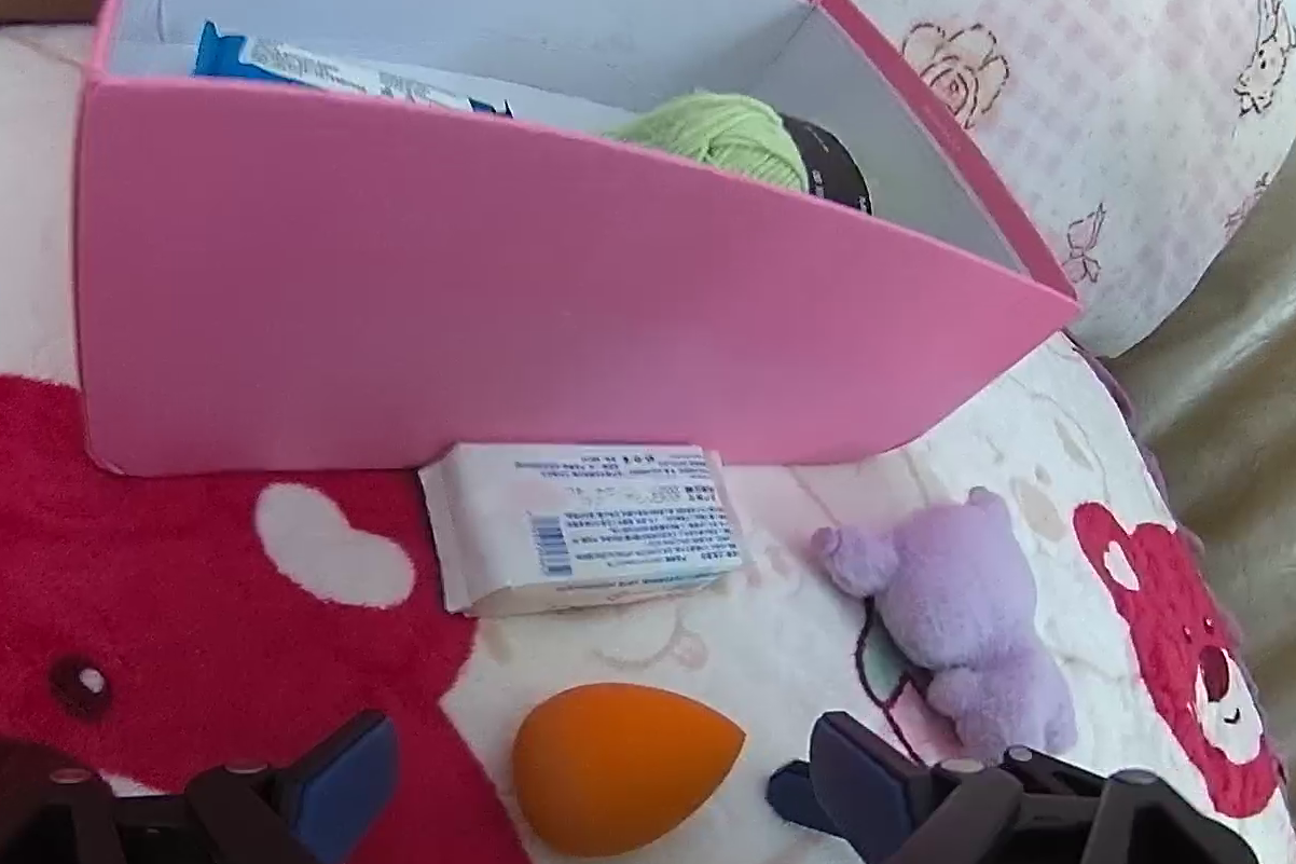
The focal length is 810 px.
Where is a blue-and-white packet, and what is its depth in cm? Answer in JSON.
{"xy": [334, 70], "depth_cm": 23.6}
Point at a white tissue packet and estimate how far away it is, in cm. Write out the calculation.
Pixel: (586, 540)
Edges: (574, 444), (591, 606)
Apparent size = √((591 - 574)² + (606 - 444)²) = 163 px
Physical size ≈ 4.4 cm
Distance = focal length · physical size / apparent size = 810 · 4.4 / 163 = 21.9 cm
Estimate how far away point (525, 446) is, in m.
0.211
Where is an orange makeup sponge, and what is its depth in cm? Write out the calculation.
Pixel: (618, 783)
Edges: (509, 755), (717, 789)
Apparent size = √((717 - 509)² + (789 - 755)²) = 211 px
Physical size ≈ 4.7 cm
Distance = focal length · physical size / apparent size = 810 · 4.7 / 211 = 18.0 cm
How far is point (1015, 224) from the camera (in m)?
0.254
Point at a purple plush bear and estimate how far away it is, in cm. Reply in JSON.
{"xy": [960, 614], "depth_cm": 24.5}
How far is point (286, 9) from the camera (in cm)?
24.9
